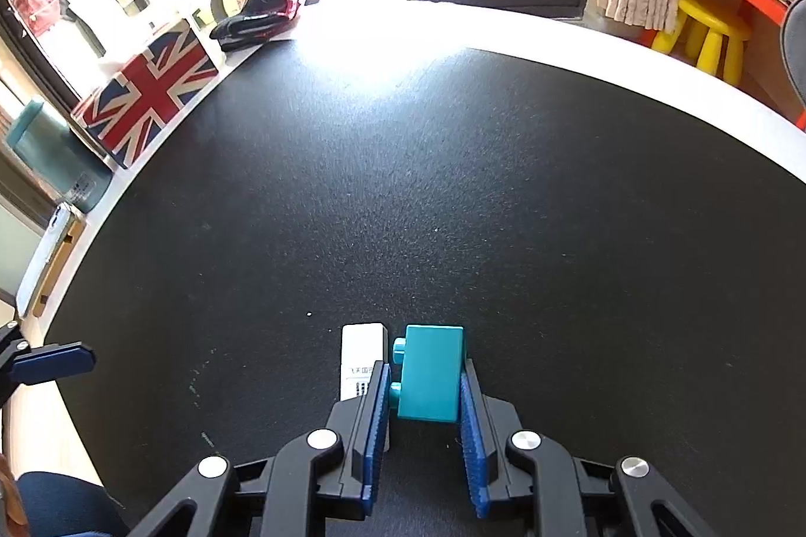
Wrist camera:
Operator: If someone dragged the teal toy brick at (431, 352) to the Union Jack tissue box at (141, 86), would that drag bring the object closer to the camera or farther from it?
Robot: Farther
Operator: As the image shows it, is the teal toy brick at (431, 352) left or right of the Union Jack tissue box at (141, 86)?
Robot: Right
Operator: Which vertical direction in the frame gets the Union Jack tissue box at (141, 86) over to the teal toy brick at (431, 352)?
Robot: Down
